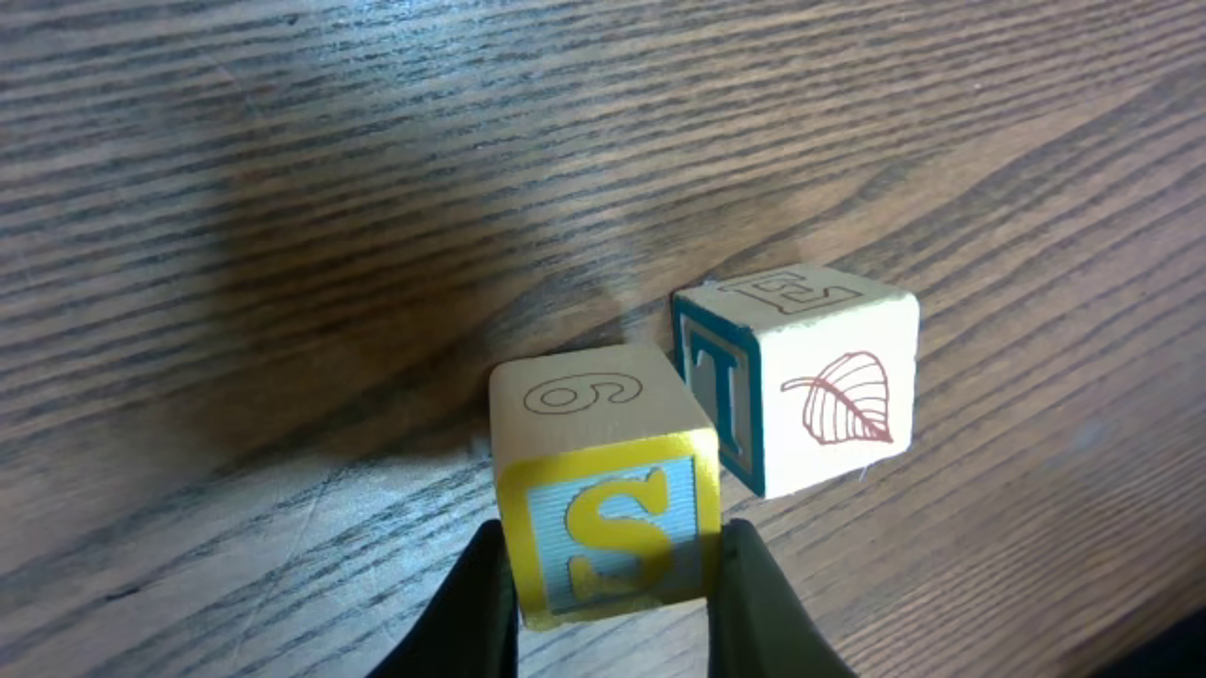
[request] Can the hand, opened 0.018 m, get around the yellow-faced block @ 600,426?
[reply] No
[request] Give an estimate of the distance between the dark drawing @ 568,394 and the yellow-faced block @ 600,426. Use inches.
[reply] Somewhere around 0.5 in.
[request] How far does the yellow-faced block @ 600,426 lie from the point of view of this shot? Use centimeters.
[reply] It's about 8.3 cm away.
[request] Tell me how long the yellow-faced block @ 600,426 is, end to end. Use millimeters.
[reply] Looks like 42 mm.
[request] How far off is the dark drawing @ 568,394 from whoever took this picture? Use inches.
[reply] The camera is 3.7 in from the dark drawing @ 568,394.
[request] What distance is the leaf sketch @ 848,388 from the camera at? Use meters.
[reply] It's about 0.096 m away.
